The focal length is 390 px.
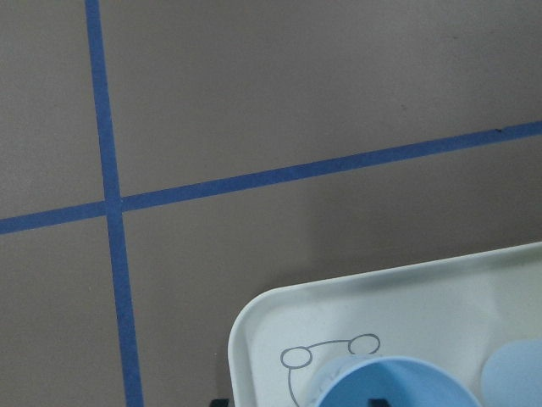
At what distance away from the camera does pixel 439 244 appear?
0.252m

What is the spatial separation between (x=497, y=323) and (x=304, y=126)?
17.3cm

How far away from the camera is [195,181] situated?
258 millimetres

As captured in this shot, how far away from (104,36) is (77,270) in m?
0.165

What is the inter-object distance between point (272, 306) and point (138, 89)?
0.564 feet

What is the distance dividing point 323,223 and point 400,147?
0.245ft

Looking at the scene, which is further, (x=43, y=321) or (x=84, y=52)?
(x=84, y=52)

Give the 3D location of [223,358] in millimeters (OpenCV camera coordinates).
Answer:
(-28, 91, 235)

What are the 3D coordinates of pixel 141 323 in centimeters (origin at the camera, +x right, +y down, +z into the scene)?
(-7.8, 7.1, 23.8)

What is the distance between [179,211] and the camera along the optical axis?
0.832 ft

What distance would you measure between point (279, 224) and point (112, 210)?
0.108 metres

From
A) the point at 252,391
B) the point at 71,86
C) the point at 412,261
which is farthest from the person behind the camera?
the point at 71,86

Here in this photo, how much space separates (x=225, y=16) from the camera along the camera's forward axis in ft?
0.939

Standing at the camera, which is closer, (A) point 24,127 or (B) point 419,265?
(B) point 419,265

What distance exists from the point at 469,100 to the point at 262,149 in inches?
5.89

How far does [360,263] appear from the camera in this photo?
24.8 centimetres

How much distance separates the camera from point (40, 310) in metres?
0.238

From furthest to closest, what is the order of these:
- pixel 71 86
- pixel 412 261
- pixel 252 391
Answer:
pixel 71 86
pixel 412 261
pixel 252 391

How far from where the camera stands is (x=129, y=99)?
0.270 meters

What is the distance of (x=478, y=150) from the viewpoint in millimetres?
267

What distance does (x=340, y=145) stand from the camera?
0.872 ft

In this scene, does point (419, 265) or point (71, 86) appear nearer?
point (419, 265)

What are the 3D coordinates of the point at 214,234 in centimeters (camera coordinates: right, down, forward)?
(-3.6, 1.8, 25.1)
